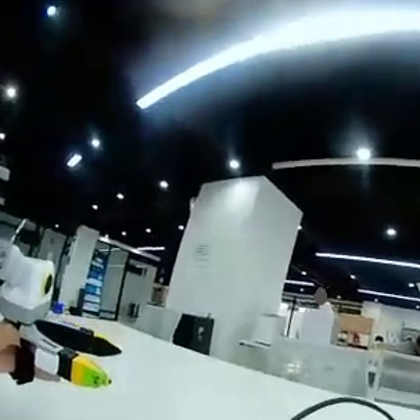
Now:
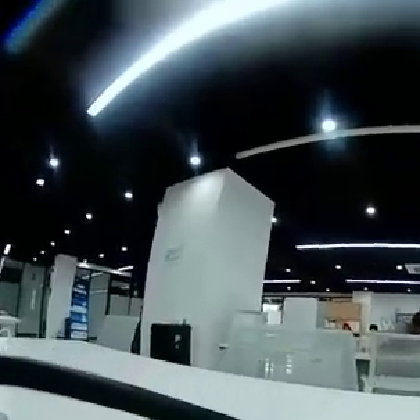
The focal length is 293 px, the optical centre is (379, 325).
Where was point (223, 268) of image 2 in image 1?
[250, 270]
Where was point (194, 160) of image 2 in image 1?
[233, 163]
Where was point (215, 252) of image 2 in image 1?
[244, 255]
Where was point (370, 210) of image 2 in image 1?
[391, 231]
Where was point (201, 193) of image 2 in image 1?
[236, 196]
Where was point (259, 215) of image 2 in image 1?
[287, 222]
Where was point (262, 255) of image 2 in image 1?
[286, 260]
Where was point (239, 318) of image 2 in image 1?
[263, 320]
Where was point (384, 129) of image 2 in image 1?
[413, 164]
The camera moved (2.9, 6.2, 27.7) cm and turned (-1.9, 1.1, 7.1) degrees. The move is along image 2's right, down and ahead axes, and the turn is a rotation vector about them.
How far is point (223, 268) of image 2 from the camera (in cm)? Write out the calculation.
Match in image 1: (250, 270)
Lens distortion: too large to triangulate
Depth by eye ≈ 252.7 cm
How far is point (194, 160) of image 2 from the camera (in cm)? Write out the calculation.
Match in image 1: (233, 163)
Lens distortion: too large to triangulate
Depth by eye ≈ 209.7 cm
